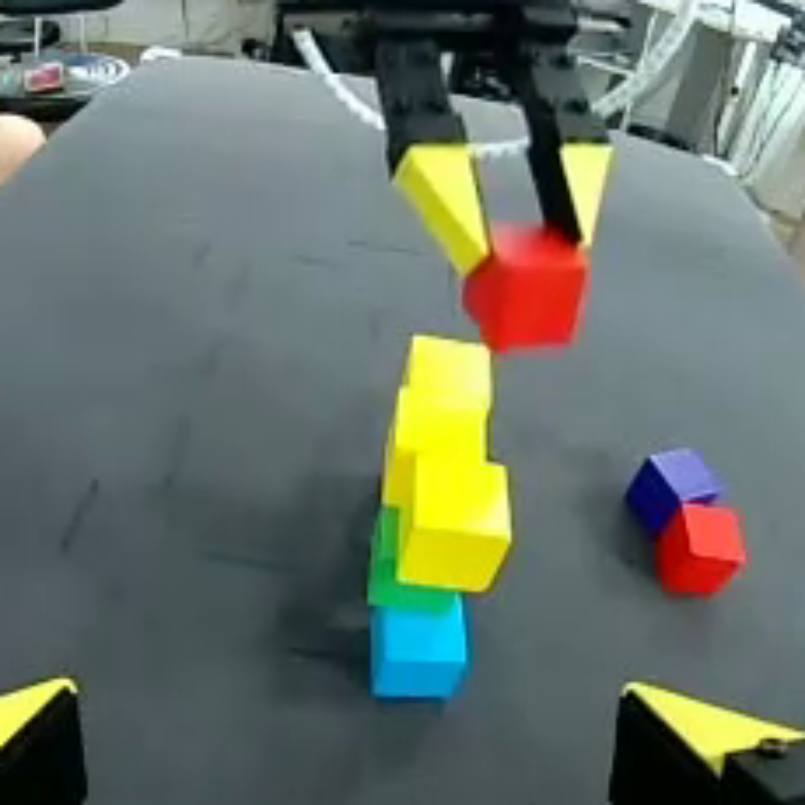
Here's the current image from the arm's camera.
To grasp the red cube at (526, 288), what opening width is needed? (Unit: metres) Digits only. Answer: 0.039
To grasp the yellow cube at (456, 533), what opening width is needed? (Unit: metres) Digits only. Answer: 0.032
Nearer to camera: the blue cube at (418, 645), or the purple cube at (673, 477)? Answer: blue cube
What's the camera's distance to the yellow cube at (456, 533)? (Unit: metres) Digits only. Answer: 0.217
